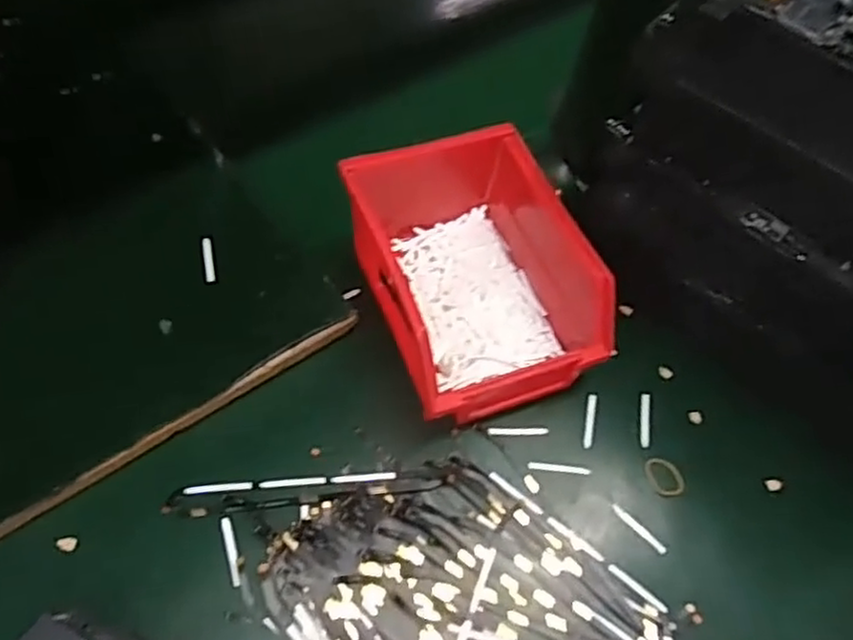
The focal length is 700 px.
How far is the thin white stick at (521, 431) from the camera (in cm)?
37.8
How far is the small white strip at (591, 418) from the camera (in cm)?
38.5
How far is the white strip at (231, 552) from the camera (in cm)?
33.2
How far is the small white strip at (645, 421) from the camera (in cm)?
39.0
